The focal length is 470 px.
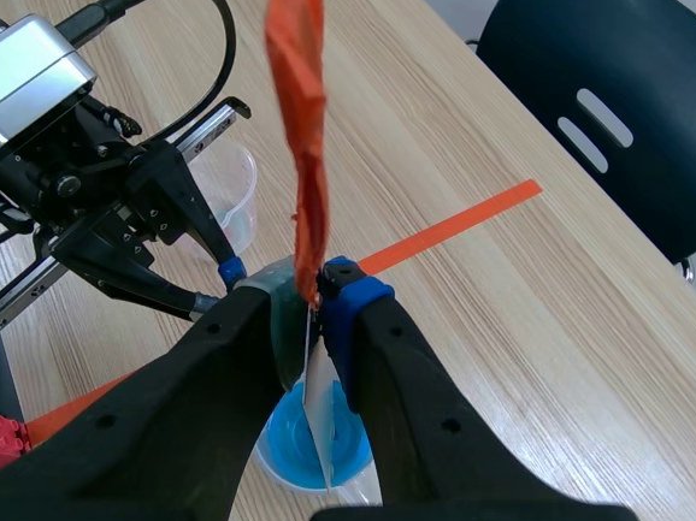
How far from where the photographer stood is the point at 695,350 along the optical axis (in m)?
0.43

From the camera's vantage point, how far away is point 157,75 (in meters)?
0.56

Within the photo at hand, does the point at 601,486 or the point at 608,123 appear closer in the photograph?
the point at 601,486

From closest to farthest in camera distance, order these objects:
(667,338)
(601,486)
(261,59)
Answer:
(601,486) → (667,338) → (261,59)

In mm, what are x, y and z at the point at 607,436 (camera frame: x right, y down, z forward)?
(225, 153, 396)

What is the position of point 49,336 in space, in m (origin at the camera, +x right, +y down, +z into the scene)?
(-0.262, 0.067, 0.419)

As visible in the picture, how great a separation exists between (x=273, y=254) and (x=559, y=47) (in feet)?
1.64

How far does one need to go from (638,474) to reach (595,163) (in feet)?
1.54

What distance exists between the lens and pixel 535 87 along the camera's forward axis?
69.5cm

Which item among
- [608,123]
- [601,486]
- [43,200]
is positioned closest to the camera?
[43,200]

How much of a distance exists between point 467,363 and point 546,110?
471 mm

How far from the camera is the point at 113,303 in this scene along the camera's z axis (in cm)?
43.4

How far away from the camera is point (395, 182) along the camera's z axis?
504 millimetres

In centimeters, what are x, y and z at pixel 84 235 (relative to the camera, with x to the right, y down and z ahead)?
(-12.7, -1.2, 23.0)

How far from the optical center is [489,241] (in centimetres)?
47.7

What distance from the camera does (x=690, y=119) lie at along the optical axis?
1.790 ft

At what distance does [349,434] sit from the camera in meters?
0.38

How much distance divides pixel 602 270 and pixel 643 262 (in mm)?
47

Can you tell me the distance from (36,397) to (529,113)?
580 millimetres

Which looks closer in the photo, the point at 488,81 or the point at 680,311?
the point at 680,311

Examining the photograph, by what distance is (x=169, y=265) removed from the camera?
45.3 centimetres

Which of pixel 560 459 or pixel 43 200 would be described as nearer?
pixel 43 200

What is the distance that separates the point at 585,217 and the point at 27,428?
1.827 feet
